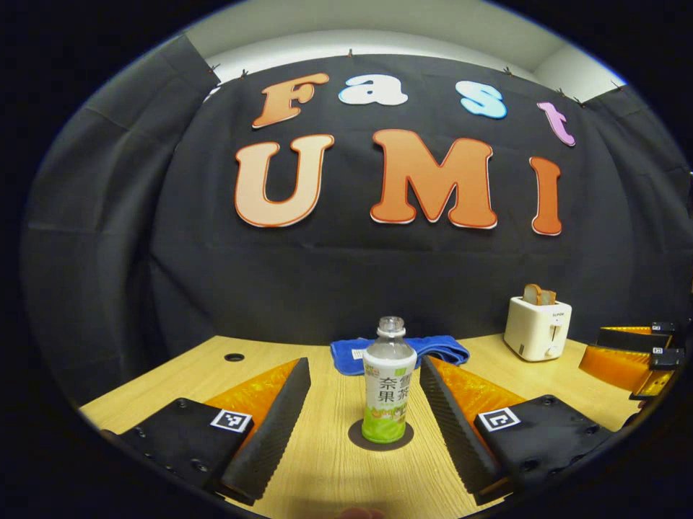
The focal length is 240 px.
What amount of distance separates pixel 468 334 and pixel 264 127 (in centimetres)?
99.7

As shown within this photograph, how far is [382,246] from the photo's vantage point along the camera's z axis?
55.0 cm

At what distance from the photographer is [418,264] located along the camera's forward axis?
552mm

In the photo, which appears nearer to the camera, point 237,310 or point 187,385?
point 187,385

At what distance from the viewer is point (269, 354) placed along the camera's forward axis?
521 millimetres

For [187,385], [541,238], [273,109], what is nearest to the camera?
[187,385]

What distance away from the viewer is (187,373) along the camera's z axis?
352 mm

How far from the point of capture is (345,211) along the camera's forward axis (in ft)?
1.81

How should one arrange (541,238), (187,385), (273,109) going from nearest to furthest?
(187,385) → (541,238) → (273,109)

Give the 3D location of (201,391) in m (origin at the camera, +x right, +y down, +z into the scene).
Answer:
(-0.280, 0.279, 0.301)

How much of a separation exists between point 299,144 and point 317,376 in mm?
677

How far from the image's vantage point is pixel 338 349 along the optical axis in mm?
542

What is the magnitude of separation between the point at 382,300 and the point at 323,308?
15.5cm

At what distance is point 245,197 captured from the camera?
57.8cm

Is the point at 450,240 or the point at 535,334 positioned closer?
the point at 535,334

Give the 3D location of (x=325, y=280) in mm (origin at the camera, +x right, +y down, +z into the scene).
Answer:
(-53, 60, 567)

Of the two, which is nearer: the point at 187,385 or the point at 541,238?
the point at 187,385

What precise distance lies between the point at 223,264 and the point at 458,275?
64.0cm

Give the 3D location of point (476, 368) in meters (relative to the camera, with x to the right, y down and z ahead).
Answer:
(0.284, 0.277, 0.400)

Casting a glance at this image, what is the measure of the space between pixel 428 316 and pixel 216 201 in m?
0.71

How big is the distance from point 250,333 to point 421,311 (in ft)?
1.59

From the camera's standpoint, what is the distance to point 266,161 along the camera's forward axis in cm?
58.7

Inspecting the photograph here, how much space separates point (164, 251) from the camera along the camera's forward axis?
58.8 cm
